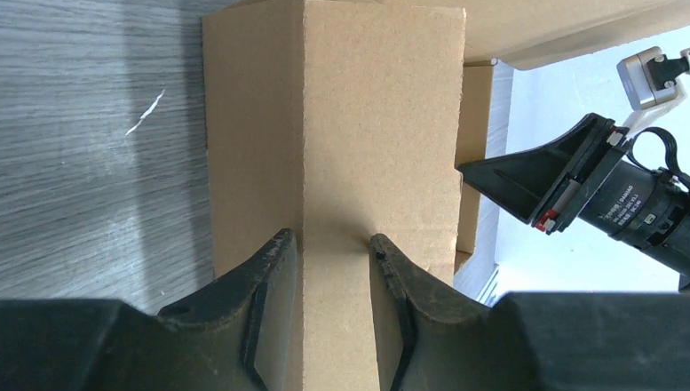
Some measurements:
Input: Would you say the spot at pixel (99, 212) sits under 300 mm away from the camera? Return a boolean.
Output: true
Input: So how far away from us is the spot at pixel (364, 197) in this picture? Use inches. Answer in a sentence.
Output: The spot at pixel (364, 197) appears at a camera distance of 5.7 in.
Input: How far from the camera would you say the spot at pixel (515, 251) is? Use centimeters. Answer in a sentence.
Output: The spot at pixel (515, 251) sits 79.0 cm from the camera.
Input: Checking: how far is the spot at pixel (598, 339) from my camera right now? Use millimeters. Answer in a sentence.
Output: In this image, the depth of the spot at pixel (598, 339) is roughly 32 mm.
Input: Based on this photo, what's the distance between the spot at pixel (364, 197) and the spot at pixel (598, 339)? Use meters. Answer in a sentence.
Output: Between the spot at pixel (364, 197) and the spot at pixel (598, 339), the distance is 0.113 m.
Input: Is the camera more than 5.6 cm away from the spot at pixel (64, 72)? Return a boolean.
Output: true
